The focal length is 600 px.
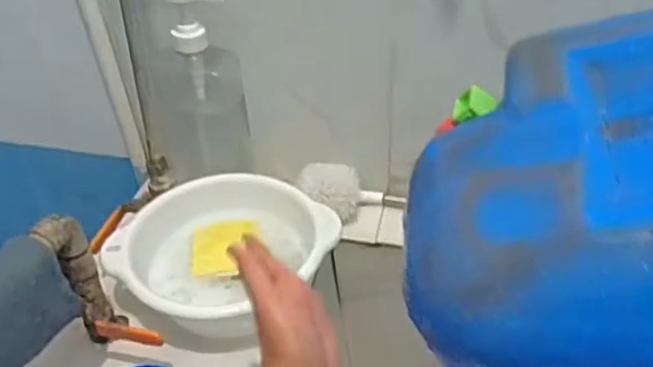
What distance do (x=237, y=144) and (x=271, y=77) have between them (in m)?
0.090

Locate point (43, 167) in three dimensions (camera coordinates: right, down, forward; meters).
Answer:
(-0.410, -0.022, 0.945)

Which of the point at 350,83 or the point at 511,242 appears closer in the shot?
the point at 511,242

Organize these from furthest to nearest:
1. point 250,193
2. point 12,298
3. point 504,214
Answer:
point 250,193 > point 12,298 > point 504,214

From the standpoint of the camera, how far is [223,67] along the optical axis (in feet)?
2.270

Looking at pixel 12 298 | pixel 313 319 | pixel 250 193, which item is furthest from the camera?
pixel 250 193

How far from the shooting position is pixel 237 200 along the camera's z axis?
701 millimetres

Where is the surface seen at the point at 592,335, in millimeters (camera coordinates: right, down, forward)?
(87, 49, 185)

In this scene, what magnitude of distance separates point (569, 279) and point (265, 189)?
52.8 cm

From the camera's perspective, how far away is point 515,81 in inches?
10.15

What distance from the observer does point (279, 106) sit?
2.471 feet

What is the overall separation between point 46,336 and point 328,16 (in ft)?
1.385

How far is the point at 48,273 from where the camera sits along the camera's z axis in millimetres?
516

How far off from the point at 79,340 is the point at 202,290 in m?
0.154

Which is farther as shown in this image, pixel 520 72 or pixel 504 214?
pixel 520 72

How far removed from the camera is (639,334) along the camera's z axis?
0.178 m

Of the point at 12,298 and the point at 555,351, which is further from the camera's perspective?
the point at 12,298

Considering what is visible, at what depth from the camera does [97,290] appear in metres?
0.607

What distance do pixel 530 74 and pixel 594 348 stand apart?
122mm

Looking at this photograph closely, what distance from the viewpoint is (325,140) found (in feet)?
2.477

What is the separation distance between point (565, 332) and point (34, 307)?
0.438 metres

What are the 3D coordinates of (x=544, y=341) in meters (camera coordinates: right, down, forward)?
(0.073, 0.053, 0.192)

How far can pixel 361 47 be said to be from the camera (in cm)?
69.3
